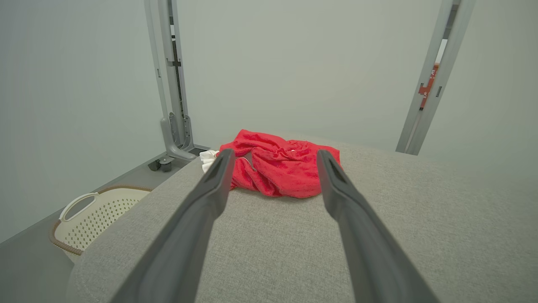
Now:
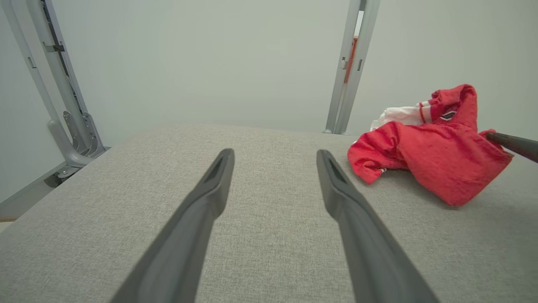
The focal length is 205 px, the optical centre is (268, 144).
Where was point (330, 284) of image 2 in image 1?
[415, 260]
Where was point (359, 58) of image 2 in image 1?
[439, 85]
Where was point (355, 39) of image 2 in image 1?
[436, 66]
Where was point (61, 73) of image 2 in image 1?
[174, 82]
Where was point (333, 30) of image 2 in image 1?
[414, 58]
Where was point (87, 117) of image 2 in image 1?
[186, 119]
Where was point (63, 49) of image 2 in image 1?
[180, 65]
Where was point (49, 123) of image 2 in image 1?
[161, 120]
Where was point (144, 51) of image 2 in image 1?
[240, 70]
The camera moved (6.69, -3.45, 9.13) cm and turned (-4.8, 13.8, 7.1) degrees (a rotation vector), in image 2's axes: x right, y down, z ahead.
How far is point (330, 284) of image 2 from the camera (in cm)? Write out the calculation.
Match in image 1: (415, 260)
Lens distortion: too large to triangulate
Estimated depth ≈ 18.9 cm
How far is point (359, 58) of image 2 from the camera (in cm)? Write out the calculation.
Match in image 1: (439, 85)
Lens distortion: too large to triangulate
Estimated depth ≈ 65.1 cm
